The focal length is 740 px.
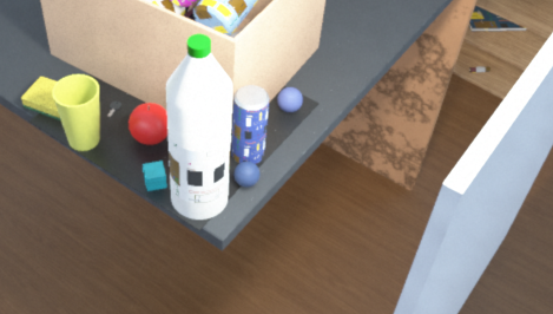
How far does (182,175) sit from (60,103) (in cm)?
22.7

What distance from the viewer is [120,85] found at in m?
1.271

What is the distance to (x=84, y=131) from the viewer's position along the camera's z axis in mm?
1140

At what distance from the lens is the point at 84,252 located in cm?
196.2

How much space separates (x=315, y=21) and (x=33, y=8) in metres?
0.562

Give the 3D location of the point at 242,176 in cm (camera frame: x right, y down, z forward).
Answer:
(-5.3, 3.0, 113.0)

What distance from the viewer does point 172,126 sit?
3.212 feet

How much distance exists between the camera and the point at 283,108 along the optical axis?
4.104ft

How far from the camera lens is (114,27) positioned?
117.3cm

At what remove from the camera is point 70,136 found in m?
1.154

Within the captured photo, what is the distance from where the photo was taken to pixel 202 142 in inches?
38.56

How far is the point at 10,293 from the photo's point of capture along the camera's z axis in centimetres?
186.1

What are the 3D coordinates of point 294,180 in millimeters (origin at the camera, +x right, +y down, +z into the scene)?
(51, 67, 2187)

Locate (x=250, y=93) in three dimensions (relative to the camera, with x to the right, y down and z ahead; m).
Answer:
(-0.039, -0.095, 1.103)
